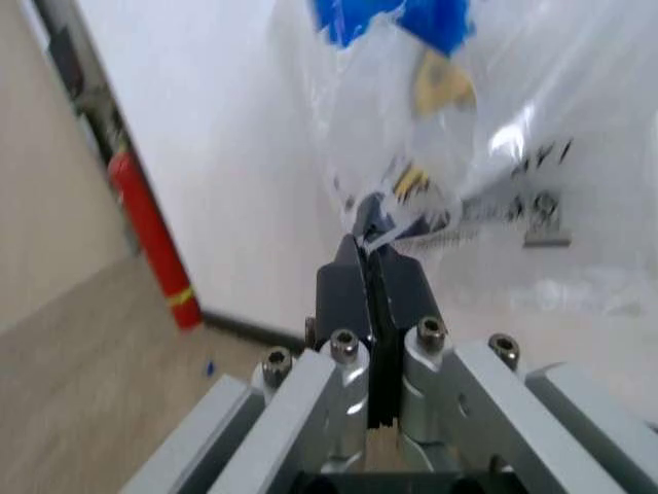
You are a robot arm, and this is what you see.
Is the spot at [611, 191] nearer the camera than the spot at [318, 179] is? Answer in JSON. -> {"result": true}
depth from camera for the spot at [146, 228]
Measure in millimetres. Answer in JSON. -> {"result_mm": 965}
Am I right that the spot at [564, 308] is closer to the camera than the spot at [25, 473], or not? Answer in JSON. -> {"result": true}
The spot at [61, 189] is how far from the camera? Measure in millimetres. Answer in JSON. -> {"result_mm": 1643}
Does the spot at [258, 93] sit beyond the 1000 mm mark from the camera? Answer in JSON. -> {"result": false}
